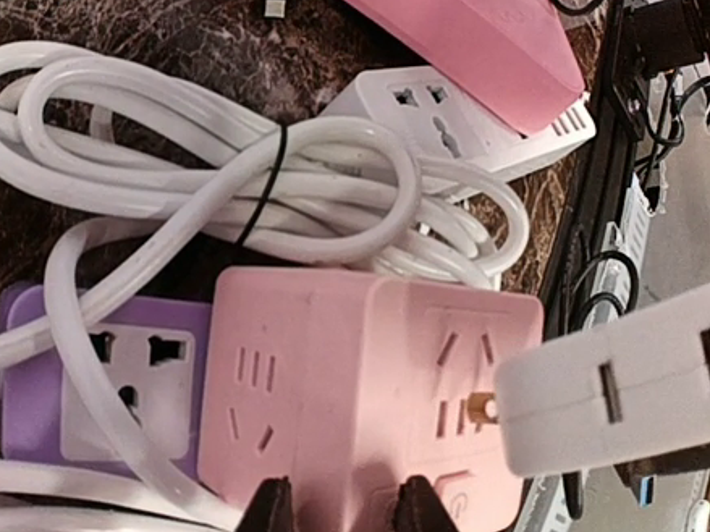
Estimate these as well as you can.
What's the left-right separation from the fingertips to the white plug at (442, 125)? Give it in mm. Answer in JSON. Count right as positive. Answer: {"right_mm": 35}
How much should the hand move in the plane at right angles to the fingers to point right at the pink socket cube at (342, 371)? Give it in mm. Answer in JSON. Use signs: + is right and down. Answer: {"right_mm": -2, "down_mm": -22}
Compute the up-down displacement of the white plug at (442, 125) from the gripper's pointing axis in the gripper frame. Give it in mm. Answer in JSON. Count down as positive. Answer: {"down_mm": -34}
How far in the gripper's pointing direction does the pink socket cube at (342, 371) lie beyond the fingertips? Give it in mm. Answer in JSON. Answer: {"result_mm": 13}
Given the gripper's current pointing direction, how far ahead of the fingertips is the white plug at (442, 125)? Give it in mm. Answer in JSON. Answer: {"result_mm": 131}
